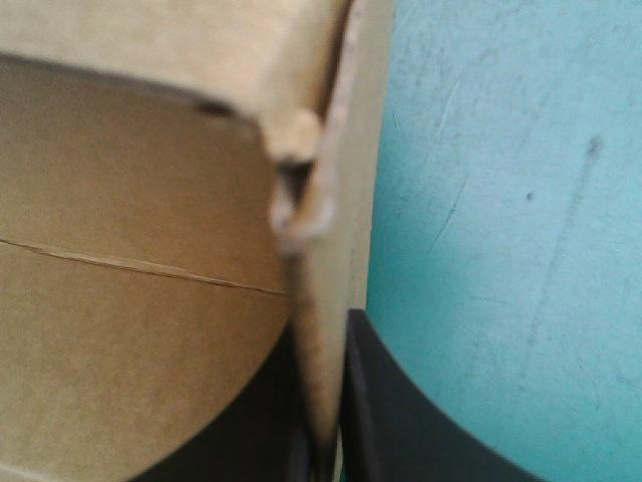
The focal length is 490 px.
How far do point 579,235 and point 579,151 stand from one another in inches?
1.60

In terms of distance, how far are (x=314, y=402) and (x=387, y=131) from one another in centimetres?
19.3

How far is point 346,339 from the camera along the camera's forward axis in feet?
0.34

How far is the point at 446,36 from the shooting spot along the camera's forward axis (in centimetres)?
25.1

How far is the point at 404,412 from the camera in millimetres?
77

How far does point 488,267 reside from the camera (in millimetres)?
247

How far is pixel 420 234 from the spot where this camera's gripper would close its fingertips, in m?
0.14

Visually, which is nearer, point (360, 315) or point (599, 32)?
point (360, 315)

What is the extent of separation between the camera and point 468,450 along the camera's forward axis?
0.07m

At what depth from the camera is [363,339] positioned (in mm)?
102

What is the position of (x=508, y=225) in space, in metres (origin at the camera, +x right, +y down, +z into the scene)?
(0.093, 0.004, 0.246)

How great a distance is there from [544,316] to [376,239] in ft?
0.29

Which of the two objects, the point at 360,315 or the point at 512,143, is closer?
the point at 360,315

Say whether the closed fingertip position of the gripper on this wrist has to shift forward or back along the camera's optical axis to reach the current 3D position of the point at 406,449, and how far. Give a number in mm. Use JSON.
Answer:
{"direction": "back", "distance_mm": 56}

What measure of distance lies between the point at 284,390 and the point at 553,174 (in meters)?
0.20

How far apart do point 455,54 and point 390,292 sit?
12.5cm

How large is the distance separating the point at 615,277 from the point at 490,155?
82mm

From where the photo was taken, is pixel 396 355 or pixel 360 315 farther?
pixel 396 355

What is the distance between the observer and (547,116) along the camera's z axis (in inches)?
9.57

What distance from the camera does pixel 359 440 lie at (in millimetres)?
69

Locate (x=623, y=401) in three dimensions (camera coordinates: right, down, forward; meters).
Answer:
(0.144, 0.087, 0.237)

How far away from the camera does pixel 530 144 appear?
9.62 inches

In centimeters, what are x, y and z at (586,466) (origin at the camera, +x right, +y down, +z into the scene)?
(12.9, 12.0, 24.1)

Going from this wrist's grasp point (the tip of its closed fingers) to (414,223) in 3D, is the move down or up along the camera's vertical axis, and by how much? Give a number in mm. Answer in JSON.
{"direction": "up", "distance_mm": 29}

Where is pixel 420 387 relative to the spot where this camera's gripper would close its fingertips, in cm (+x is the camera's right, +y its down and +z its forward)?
(5.0, 5.4, 13.1)
